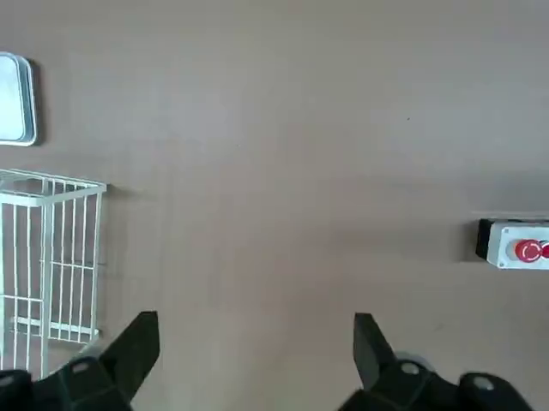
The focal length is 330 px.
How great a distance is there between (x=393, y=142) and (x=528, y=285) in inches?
14.77

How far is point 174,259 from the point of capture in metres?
0.626

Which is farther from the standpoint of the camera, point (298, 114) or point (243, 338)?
point (243, 338)

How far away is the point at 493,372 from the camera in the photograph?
0.649 m

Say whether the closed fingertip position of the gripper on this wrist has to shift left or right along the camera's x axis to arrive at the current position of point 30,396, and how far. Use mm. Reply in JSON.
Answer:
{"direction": "left", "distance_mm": 60}

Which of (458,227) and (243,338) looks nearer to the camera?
(458,227)

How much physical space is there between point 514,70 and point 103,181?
734 millimetres

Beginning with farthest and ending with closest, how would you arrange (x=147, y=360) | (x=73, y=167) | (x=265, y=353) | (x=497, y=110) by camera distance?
(x=265, y=353)
(x=73, y=167)
(x=497, y=110)
(x=147, y=360)

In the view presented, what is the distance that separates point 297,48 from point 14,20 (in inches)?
18.81

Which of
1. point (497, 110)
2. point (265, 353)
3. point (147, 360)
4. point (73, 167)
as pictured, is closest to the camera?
point (147, 360)

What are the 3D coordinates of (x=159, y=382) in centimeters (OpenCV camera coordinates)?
(-23.7, 35.3, 67.6)

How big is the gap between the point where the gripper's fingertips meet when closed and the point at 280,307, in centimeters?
50.1

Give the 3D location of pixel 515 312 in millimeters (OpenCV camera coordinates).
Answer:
(456, 196, 626)

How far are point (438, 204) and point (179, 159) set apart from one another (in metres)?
0.469

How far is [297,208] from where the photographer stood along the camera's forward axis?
1.974ft

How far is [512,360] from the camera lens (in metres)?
0.644

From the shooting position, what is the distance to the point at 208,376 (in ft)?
2.199

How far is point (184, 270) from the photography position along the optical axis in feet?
2.065

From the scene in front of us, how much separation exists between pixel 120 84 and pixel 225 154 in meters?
0.216

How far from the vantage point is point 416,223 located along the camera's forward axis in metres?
0.600

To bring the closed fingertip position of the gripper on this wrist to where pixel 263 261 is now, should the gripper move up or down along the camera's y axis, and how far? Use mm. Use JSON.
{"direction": "down", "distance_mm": 45}

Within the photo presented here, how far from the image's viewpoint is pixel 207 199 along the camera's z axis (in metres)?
0.603

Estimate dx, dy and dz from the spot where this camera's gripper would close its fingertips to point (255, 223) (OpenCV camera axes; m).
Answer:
(-0.030, -0.026, 0.453)

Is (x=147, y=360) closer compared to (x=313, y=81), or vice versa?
(x=147, y=360)

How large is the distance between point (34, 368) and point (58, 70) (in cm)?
58.7

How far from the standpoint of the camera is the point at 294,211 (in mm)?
603

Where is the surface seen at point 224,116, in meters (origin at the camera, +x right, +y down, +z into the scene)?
(-0.089, -0.162, 0.575)
